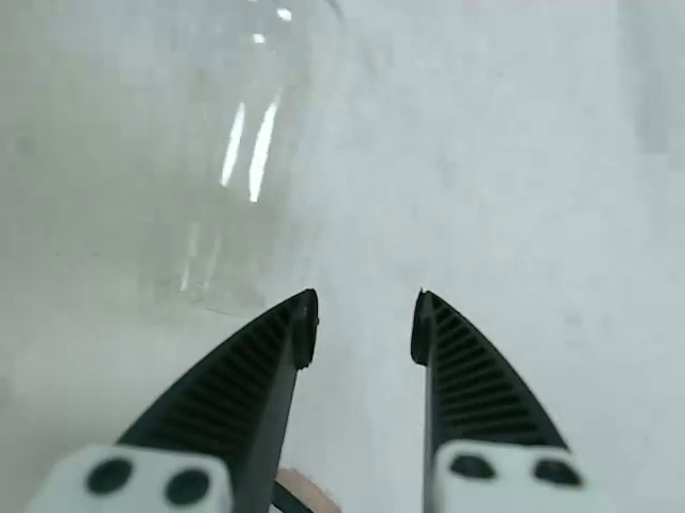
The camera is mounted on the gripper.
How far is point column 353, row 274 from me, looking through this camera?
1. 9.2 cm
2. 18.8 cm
2
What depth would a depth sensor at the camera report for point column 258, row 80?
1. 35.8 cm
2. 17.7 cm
2
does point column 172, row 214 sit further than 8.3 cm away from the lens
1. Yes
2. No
1
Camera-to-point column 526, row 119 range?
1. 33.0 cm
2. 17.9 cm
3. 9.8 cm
2
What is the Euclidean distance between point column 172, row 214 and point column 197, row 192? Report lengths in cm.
1.2 cm
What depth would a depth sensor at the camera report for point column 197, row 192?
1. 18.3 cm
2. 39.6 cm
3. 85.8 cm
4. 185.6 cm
1
